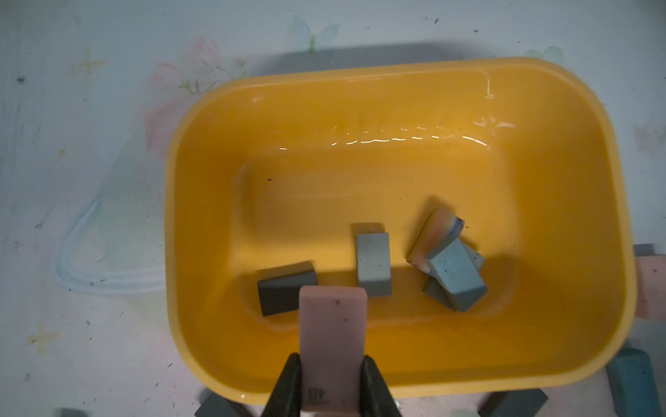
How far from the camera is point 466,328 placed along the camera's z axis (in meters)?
0.170

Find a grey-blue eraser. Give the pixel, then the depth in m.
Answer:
[373, 263], 0.171 m

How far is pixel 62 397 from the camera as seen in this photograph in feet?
0.601

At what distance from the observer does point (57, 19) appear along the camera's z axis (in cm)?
20.3

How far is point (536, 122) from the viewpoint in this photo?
149 millimetres

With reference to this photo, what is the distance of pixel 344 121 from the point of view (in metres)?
0.165

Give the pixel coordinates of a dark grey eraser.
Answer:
(285,289)

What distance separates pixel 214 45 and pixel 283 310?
21.4 cm

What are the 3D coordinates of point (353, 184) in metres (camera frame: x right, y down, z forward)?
(0.021, -0.025, 0.184)

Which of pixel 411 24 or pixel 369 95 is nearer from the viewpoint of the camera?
pixel 369 95

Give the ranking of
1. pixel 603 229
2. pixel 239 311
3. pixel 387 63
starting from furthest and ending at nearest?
1. pixel 387 63
2. pixel 239 311
3. pixel 603 229

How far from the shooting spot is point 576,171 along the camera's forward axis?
0.450 feet

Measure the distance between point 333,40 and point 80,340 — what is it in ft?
1.009

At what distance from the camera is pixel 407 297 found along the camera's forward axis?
17.9cm

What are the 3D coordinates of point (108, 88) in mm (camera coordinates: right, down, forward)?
(-186, -104, 199)

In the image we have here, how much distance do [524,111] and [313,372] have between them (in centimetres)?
18.6

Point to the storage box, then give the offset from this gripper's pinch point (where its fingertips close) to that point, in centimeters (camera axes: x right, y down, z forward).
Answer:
(396, 108), offset (4.6, -11.8, 5.9)

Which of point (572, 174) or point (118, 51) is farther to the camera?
point (118, 51)

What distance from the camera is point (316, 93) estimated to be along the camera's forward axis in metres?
0.137

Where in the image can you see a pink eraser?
[332, 336]

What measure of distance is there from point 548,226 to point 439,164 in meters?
0.080
